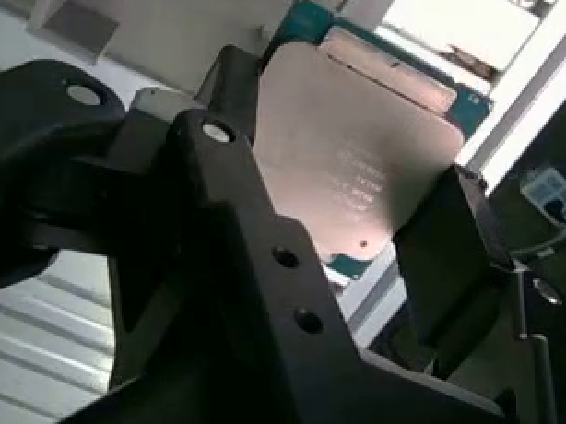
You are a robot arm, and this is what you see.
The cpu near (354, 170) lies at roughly 153 millimetres from the camera.
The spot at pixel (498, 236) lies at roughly 138 millimetres from the camera.
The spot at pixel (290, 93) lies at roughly 143 millimetres from the camera.
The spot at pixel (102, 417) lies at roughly 69 millimetres from the camera.
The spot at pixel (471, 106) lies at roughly 145 millimetres from the camera.
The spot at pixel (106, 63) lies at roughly 369 millimetres from the camera.
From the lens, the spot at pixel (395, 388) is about 89 millimetres away.
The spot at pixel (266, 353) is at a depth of 74 millimetres.
